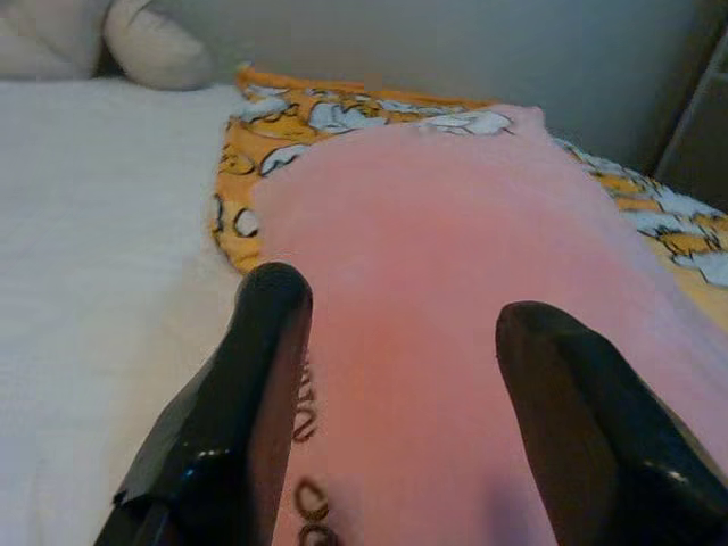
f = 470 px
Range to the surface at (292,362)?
I'd say 8.7 centimeters.
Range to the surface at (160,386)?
I'd say 31.9 centimeters.
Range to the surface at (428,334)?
I'd say 18.8 centimeters.
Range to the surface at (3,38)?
I'd say 89.8 centimeters.
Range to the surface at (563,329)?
I'd say 8.5 centimeters.
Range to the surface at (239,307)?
I'd say 8.5 centimeters.
